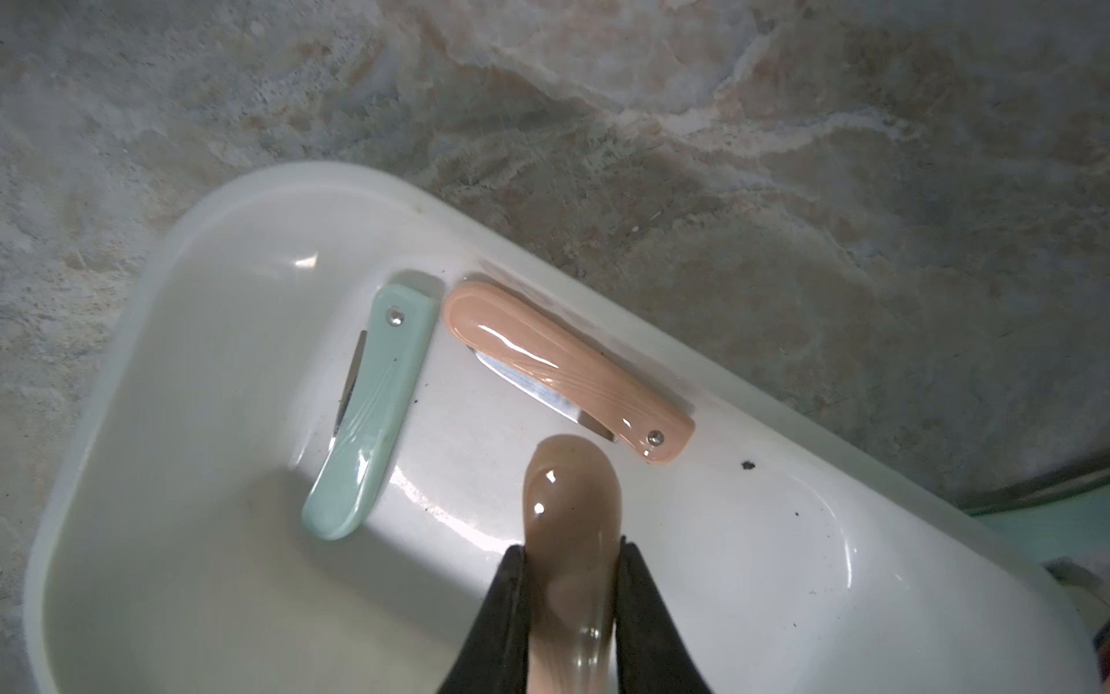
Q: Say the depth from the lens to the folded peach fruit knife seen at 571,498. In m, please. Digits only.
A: 0.087
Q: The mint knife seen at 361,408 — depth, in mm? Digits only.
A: 143
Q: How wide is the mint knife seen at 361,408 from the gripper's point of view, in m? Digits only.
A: 0.022
